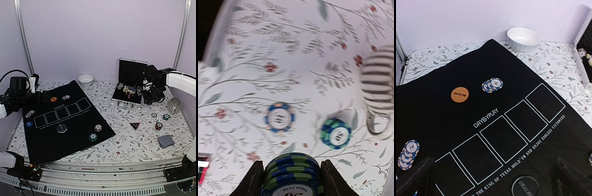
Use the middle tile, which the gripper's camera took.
Edge to edge, how wide is the orange-and-blue chip at <280, 117>? Give it in cm. -> Maybe 3.8 cm.
Can you tell how far the orange-and-blue chip at <280, 117> is from the camera? Give it in cm. -> I'd say 18.5 cm.
Guess how far the ribbed striped mug at <385, 81> is from the lens. Give it in cm. -> Depth: 13.0 cm.
